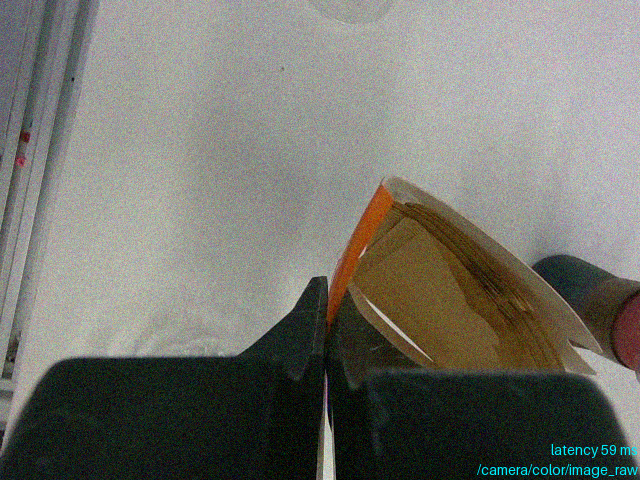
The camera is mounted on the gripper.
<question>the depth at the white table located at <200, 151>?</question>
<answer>33.3 cm</answer>
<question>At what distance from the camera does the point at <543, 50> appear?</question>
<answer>37.5 cm</answer>
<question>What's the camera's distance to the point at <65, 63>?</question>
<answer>32.0 cm</answer>
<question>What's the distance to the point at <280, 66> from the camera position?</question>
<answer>33.6 cm</answer>
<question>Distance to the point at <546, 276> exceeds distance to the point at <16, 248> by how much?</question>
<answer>6.0 cm</answer>
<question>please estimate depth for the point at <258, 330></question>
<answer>36.1 cm</answer>
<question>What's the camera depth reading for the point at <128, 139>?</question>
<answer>32.3 cm</answer>
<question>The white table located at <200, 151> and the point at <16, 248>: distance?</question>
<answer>17.2 cm</answer>
